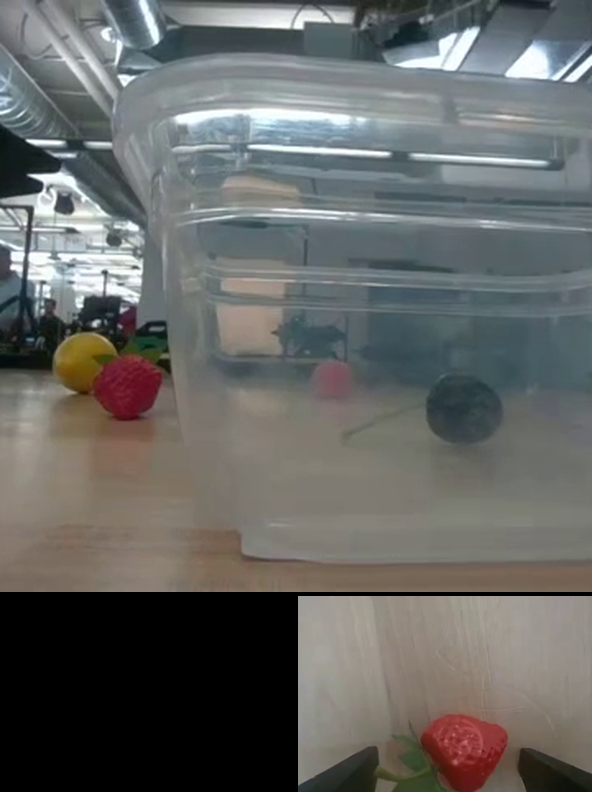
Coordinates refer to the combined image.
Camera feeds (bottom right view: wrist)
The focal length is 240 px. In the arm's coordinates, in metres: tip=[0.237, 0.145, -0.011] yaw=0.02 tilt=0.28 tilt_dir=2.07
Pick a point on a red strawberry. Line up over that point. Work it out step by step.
Red strawberry: pixel (463, 752)
Spot straight below the gripper: (454, 761)
Error right in the picture ≈ 0.004 m
Error up in the picture ≈ 0.009 m
Picture right, in the arm's axes = (cos(yaw), sin(yaw)) = (cos(0.02), sin(0.02)) = (1.000, 0.020)
Picture up, in the arm's axes = (-sin(yaw), cos(yaw)) = (-0.020, 1.000)
Move = error right * picture right + error up * picture up = 0.004 * (1.000, 0.020) + 0.009 * (-0.020, 1.000) = (0.004, 0.009) m
Goal = tip + move = (0.237, 0.145) + (0.004, 0.009) = (0.241, 0.154) m
Length of the move = sqrt(0.004^2 + 0.009^2) = 0.010 m
Lined up to begin with (within 0.02 m)? 0.010 < 0.02, so yes
